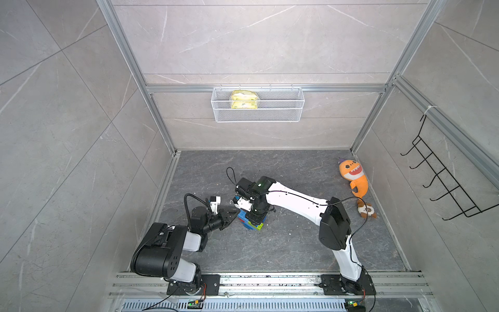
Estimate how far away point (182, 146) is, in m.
1.252
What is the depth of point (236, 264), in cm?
80.5
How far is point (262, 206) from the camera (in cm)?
68.9
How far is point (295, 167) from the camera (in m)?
1.142
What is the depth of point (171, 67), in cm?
87.5
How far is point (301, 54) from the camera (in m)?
0.828
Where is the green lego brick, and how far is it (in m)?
(258, 227), 0.833 m
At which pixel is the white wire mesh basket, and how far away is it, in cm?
(228, 104), 90.7 cm
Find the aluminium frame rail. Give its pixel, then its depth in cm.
(157, 203), 102.7 cm
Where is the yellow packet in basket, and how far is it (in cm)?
(236, 95), 88.1 cm
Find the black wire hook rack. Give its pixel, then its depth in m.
(418, 143), 0.773 m
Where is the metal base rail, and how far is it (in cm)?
(217, 292), 73.1 cm
